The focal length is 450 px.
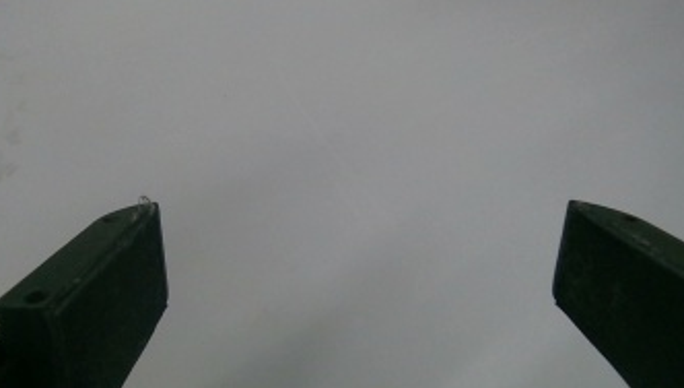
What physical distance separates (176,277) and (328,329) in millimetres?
60

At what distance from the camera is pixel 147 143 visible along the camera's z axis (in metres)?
0.204

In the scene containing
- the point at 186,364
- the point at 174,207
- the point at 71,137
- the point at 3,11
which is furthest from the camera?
the point at 3,11

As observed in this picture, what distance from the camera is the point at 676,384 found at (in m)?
0.071

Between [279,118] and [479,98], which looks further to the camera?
[479,98]

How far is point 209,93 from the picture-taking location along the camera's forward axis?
0.752 feet

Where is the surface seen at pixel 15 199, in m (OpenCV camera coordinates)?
(-0.138, 0.002, 0.178)

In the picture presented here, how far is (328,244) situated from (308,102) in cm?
8.6

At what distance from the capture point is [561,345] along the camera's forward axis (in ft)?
0.521

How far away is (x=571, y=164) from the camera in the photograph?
21.5 cm

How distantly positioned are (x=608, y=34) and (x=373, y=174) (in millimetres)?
201

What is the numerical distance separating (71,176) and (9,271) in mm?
48

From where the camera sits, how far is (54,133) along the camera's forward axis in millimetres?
203

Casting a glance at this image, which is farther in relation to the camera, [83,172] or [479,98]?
[479,98]

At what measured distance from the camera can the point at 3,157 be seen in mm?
191

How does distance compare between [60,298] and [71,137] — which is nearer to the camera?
[60,298]

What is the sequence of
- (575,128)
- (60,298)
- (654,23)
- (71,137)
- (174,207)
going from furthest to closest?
(654,23), (575,128), (71,137), (174,207), (60,298)

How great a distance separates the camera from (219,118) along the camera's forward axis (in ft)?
0.715

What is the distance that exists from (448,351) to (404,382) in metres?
0.019

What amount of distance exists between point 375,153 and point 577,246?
0.414ft

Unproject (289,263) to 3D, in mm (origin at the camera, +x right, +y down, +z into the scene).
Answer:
(-20, 26, 170)

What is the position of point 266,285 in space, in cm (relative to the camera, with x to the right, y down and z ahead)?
(-2.8, 3.4, 16.3)

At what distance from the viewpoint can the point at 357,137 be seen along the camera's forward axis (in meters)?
0.217
